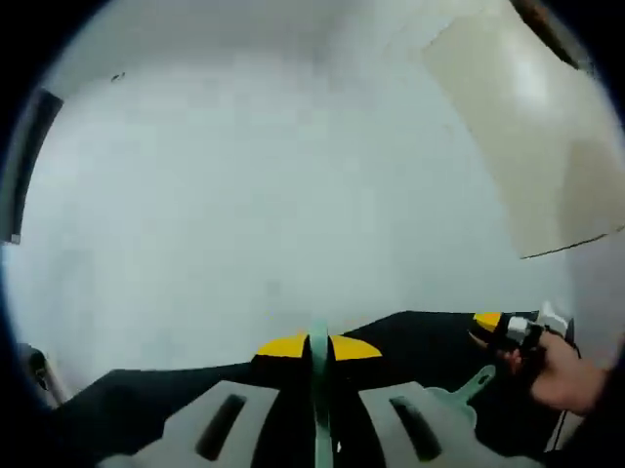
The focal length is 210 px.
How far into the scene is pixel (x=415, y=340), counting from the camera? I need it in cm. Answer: 47.6
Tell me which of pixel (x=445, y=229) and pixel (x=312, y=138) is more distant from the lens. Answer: pixel (x=312, y=138)
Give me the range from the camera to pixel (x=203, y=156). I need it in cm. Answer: 61.2
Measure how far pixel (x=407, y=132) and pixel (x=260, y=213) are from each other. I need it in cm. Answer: 61.0
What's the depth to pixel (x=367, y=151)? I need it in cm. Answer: 86.1
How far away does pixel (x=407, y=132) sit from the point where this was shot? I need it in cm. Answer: 64.1
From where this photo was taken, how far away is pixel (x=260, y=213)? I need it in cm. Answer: 66.8
